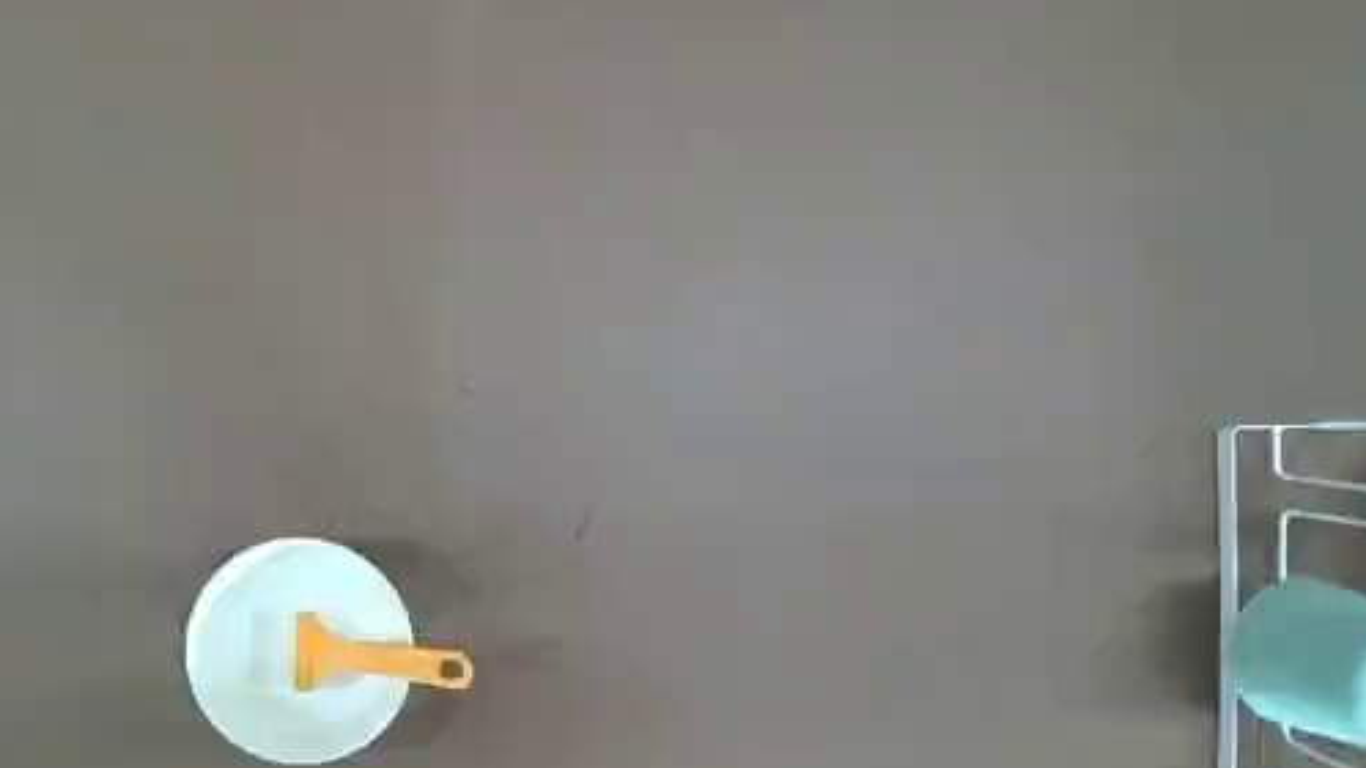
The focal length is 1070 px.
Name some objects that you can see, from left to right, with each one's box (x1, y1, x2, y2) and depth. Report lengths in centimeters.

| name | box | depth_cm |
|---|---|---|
| white plate | [184, 538, 414, 765] | 57.9 |
| orange brush | [293, 612, 475, 691] | 57.9 |

